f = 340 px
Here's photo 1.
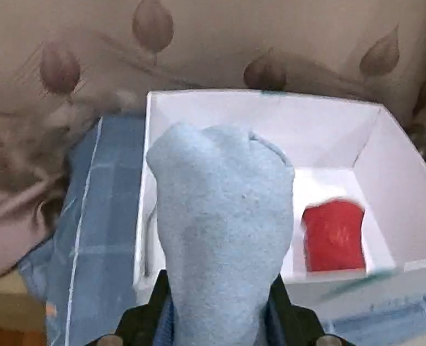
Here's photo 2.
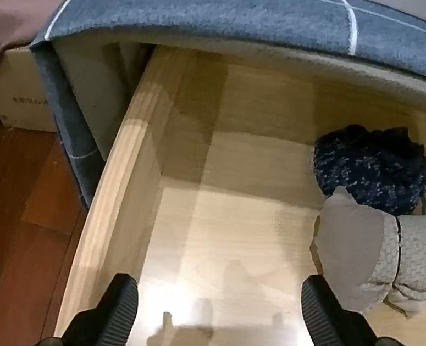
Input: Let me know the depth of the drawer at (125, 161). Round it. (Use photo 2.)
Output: ~16 cm
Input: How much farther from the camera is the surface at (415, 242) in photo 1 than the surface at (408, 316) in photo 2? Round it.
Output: 12 cm
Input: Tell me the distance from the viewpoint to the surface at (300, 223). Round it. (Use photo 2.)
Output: ~23 cm
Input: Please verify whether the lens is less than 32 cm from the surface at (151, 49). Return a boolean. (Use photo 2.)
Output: True
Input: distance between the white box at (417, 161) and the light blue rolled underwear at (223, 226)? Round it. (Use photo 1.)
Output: ~31 cm
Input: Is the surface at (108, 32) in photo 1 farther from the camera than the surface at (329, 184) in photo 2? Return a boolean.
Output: True
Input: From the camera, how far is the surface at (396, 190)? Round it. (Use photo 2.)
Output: ~20 cm
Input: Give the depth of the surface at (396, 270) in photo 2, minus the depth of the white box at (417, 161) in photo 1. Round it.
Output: -15 cm
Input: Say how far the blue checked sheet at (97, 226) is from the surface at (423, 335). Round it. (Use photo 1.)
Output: ~38 cm
